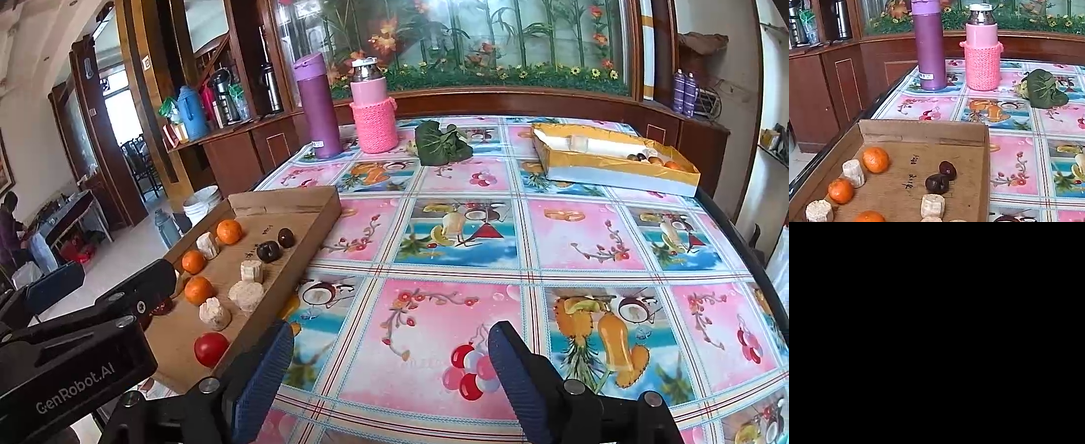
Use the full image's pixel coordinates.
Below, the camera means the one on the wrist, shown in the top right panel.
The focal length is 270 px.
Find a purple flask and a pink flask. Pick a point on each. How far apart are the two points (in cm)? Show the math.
Purple flask: pixel (929, 41), depth: about 54.7 cm
Pink flask: pixel (982, 47), depth: about 51.6 cm
Gap across the image: about 10.9 cm
Depth gap = 54.7 - 51.6 = 3.1 cm
Distance = sqrt(gap across the image^2 + depth gap^2) = sqrt(10.9^2 + 3.1^2) = 11.3 cm
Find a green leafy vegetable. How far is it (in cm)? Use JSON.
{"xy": [1045, 89], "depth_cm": 47.9}
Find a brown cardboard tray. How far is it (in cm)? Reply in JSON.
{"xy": [964, 159], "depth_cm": 36.7}
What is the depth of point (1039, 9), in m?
1.21
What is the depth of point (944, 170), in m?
0.33
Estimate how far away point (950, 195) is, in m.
0.31
